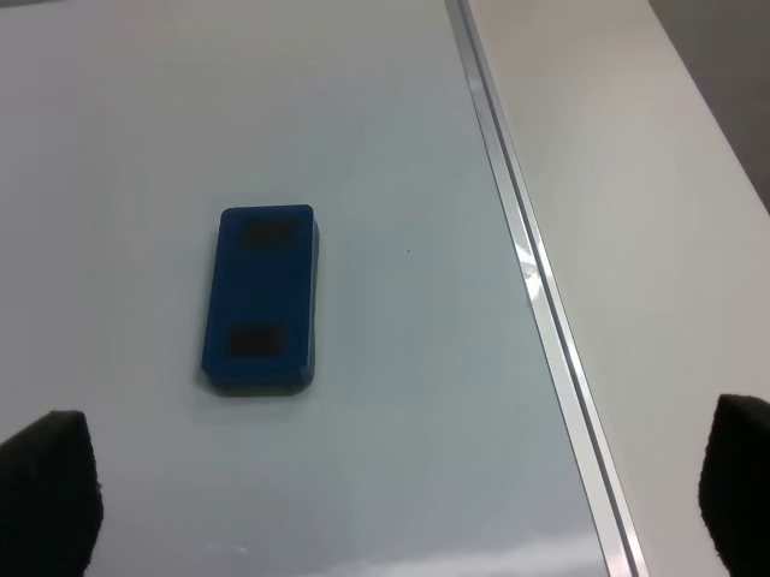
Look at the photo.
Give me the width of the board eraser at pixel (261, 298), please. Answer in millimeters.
57 millimeters

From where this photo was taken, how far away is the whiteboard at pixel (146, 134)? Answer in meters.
0.508 meters

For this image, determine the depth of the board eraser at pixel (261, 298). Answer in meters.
0.397 meters

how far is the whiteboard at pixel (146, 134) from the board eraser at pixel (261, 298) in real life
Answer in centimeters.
18.6 centimeters

